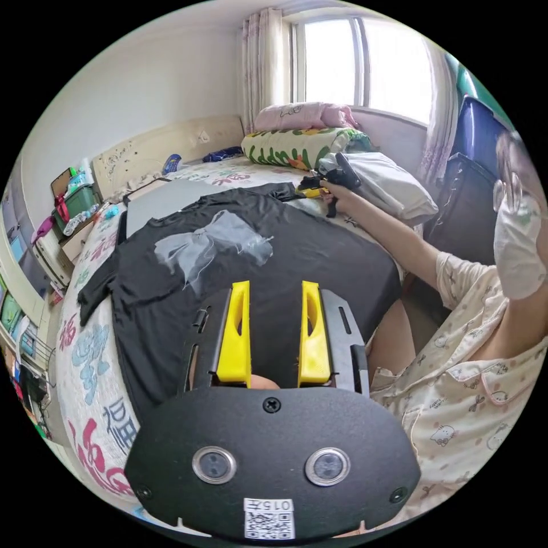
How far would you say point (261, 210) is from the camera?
88.5 cm

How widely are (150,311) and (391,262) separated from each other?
3.388ft

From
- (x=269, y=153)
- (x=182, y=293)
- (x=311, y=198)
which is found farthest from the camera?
(x=269, y=153)

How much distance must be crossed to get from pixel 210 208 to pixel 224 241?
41.7 cm

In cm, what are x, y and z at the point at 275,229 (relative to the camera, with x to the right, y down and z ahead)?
(-0.6, -24.7, 75.7)

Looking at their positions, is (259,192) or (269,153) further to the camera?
(269,153)

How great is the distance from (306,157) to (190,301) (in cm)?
195.1

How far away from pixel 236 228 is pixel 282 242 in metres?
0.26

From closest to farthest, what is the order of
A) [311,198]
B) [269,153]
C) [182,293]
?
[182,293]
[311,198]
[269,153]

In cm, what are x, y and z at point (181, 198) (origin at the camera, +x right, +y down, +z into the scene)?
(-88.4, -76.1, 123.2)

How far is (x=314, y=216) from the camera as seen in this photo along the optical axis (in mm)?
863

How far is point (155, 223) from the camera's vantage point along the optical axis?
863mm

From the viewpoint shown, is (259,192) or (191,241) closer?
(191,241)

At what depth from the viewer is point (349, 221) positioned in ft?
2.87

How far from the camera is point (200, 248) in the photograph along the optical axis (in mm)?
681

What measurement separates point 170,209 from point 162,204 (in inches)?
10.68

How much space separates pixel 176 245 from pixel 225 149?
12.121 feet

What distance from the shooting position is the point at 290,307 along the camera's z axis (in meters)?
0.50

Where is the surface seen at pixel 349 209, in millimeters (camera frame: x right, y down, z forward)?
(407, -399, 803)

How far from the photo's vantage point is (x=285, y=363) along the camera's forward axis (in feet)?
1.31

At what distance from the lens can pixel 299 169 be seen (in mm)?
1817

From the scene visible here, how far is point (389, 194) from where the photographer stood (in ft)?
2.49

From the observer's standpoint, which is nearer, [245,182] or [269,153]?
[245,182]
